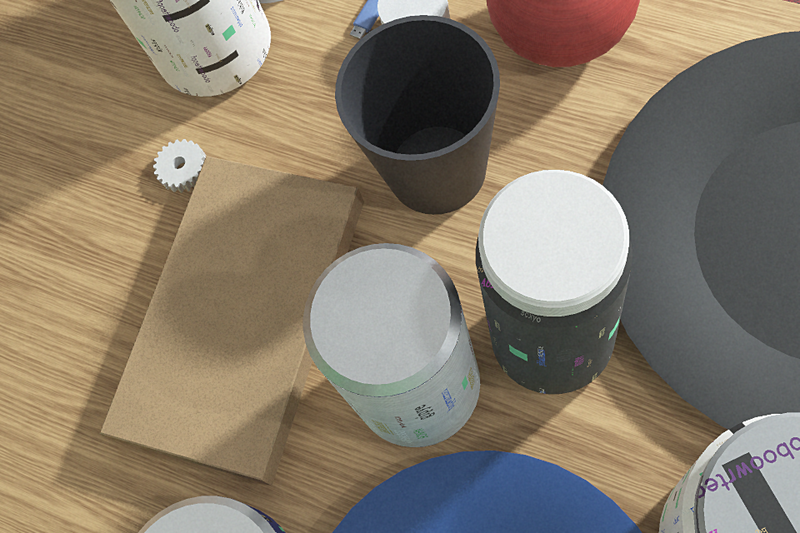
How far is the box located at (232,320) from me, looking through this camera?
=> 519 mm
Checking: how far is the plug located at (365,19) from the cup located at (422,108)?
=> 83 mm
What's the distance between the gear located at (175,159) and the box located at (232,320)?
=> 115 mm
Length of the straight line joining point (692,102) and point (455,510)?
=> 252 mm
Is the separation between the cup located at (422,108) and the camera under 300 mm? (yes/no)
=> No
